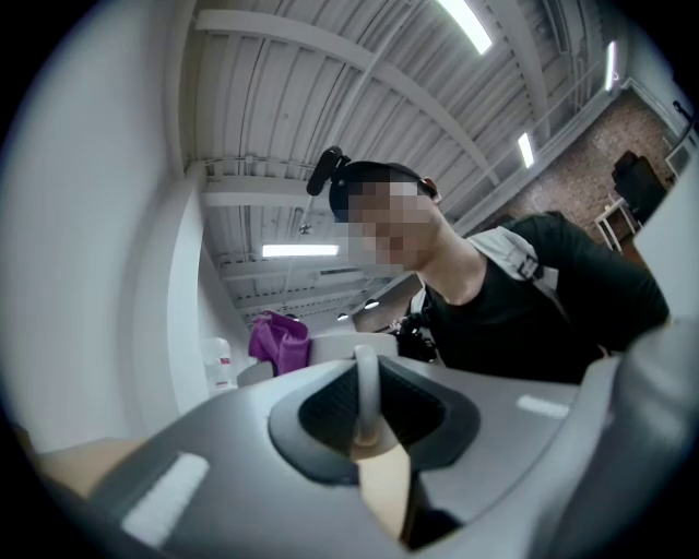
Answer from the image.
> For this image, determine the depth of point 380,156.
About 199.3 cm from the camera.
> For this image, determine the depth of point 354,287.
About 556.0 cm from the camera.
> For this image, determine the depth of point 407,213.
About 22.2 cm from the camera.
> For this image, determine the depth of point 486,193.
About 329.9 cm from the camera.
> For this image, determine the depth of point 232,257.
About 264.9 cm from the camera.
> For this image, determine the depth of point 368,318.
About 605.2 cm from the camera.
